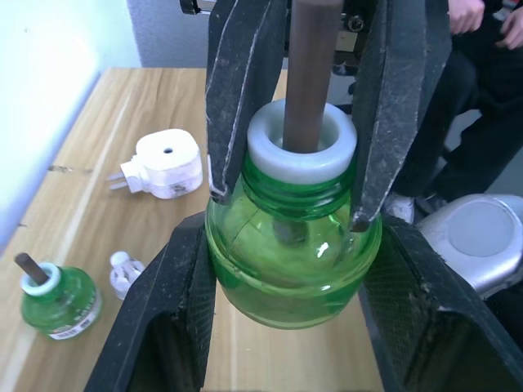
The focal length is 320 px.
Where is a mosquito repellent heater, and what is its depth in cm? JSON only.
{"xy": [163, 163], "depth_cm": 28.3}
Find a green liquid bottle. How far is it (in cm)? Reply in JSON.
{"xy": [292, 259], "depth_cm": 6.6}
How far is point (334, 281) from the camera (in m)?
0.068
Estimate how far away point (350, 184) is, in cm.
6.1
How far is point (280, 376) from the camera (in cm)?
21.7
